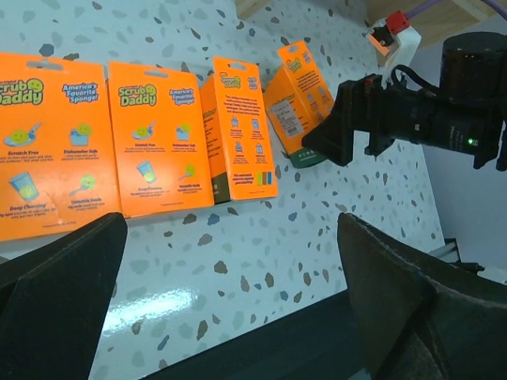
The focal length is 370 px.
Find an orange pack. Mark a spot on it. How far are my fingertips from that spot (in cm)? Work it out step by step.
Where the fingertips would meet: pixel (229, 218), depth: about 14.8 cm
Orange pack: pixel (42, 119), depth: about 30.1 cm
Forward = object depth - fingertip depth = 30.1 - 14.8 = 15.3 cm
Right of the fingertips: about -16.3 cm
Down from the fingertips: about -5.6 cm
Straight-line distance = sqrt(forward^2 + right^2 + down^2) = sqrt(15.3^2 + (-16.3)^2 + (-5.6)^2) = 23.0 cm
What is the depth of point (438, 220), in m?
0.808
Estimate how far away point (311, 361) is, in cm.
47.8
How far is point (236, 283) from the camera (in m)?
0.437
